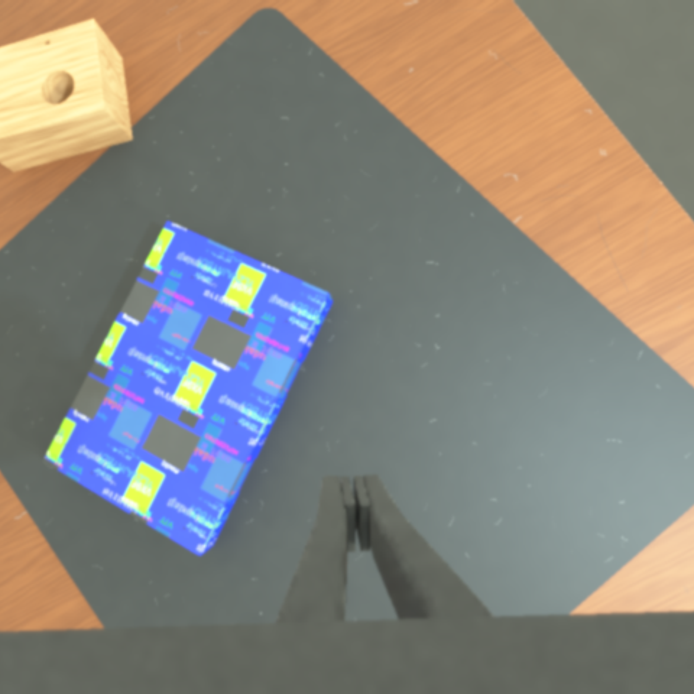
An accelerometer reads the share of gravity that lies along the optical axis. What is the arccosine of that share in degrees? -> 9
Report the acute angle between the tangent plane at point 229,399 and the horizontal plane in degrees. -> 0
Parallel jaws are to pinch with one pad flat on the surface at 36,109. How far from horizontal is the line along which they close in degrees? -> 89
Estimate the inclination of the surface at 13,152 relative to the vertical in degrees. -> 0
